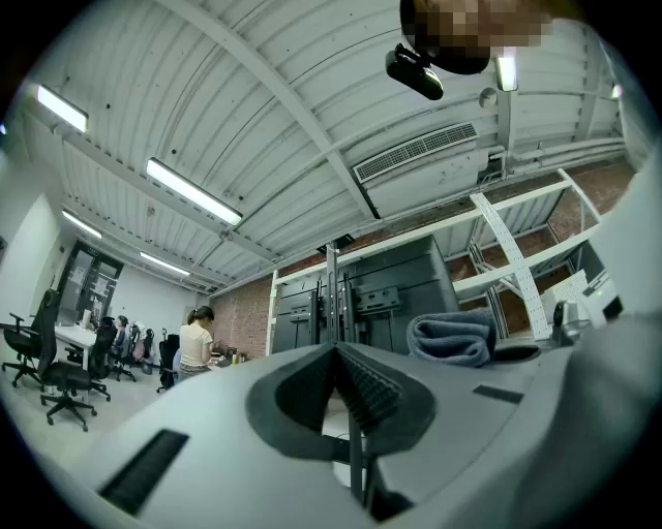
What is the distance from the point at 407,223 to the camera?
5.612 feet

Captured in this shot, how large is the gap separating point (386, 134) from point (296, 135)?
84.9 centimetres

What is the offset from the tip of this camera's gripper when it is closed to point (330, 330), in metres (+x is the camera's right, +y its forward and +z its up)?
(-0.012, 0.603, -0.256)

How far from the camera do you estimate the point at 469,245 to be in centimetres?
110.5

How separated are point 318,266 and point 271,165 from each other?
3.986 ft

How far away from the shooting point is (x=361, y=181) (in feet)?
4.49

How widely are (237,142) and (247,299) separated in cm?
288.1

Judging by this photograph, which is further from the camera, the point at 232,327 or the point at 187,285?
the point at 187,285

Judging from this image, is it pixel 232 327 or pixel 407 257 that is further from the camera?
pixel 232 327

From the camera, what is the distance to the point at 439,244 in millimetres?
1079

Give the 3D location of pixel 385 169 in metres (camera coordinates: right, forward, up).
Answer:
(0.493, 1.256, 0.877)

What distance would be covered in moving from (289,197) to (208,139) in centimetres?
113.1

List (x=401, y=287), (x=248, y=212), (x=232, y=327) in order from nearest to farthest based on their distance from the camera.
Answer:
1. (x=401, y=287)
2. (x=248, y=212)
3. (x=232, y=327)

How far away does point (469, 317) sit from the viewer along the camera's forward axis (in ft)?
0.35

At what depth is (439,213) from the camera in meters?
1.51

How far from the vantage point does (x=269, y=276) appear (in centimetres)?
294.1

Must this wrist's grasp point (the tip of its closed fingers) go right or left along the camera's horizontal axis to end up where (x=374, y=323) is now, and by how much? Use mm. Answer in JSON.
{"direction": "right", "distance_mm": 196}

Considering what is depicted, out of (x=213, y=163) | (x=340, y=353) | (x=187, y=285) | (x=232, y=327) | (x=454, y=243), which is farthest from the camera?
(x=187, y=285)

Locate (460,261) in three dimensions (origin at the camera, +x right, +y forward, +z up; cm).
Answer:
(123.8, 124.5, 3.5)

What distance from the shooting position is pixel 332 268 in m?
0.86

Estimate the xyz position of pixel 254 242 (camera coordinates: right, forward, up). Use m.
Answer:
(-1.380, 2.647, 0.422)

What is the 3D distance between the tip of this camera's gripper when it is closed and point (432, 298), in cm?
64.1

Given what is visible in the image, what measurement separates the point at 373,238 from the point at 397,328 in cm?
144.2

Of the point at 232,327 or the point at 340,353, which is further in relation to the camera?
the point at 232,327

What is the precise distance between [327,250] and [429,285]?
58.1 cm

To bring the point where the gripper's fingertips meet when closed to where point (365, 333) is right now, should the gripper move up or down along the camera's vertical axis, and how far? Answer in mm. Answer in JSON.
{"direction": "down", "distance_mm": 269}

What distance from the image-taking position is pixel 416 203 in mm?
1539
